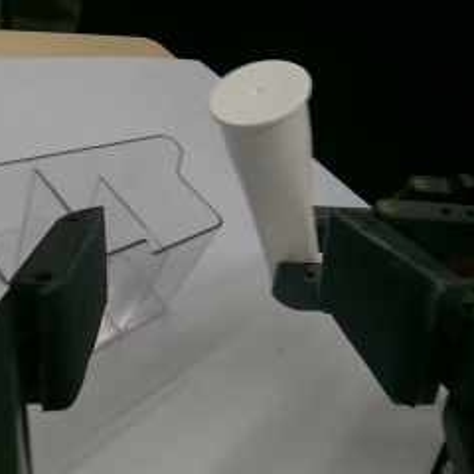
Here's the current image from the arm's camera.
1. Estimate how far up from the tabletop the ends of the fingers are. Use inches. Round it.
The tips are 6 inches up.
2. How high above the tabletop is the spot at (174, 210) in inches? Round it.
It's 3 inches up.
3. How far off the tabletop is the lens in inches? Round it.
The camera is at 9 inches.
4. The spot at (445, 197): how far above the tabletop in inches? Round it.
It's 6 inches up.
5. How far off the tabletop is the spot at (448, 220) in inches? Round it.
Its height is 6 inches.
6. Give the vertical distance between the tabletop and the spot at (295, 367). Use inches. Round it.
It's 0 inches up.
